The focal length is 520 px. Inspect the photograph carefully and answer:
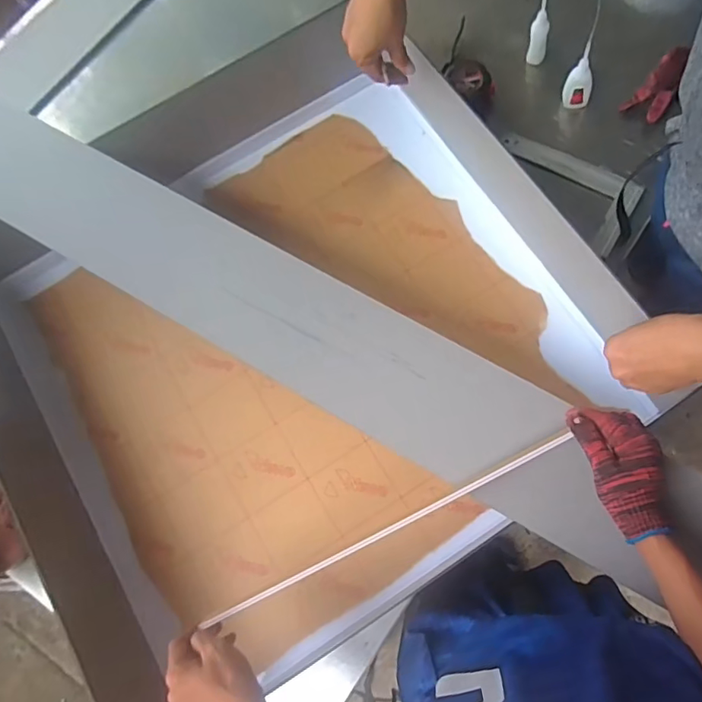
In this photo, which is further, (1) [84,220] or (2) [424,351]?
(1) [84,220]

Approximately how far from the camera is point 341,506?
734 millimetres

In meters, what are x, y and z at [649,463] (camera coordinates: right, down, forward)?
(0.300, 0.113, 0.469)

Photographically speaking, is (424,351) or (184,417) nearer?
(424,351)

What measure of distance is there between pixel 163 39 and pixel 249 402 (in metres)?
0.778

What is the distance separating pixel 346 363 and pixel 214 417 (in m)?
0.290

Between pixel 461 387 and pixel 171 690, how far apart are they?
0.433 meters

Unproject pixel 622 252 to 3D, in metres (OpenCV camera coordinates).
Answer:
(0.439, -0.157, 0.792)

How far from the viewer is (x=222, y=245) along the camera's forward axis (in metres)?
0.744

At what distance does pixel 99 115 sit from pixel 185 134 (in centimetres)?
26.0

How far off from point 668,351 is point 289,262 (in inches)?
18.37

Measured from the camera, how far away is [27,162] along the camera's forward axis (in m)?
0.833

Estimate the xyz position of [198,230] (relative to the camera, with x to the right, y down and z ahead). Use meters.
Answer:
(-0.191, -0.154, 0.759)

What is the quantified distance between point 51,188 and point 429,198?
530 millimetres

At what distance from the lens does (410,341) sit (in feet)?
2.068

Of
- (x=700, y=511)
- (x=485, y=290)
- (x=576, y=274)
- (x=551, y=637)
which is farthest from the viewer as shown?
(x=485, y=290)

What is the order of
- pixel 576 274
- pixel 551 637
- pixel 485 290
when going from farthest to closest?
1. pixel 485 290
2. pixel 576 274
3. pixel 551 637

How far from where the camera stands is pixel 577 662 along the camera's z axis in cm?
35.9

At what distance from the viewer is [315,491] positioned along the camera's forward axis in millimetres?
751

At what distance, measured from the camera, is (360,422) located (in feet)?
2.006

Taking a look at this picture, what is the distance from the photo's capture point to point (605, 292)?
637 mm

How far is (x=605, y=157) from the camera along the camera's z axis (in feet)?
2.765

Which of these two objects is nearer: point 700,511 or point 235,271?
point 700,511
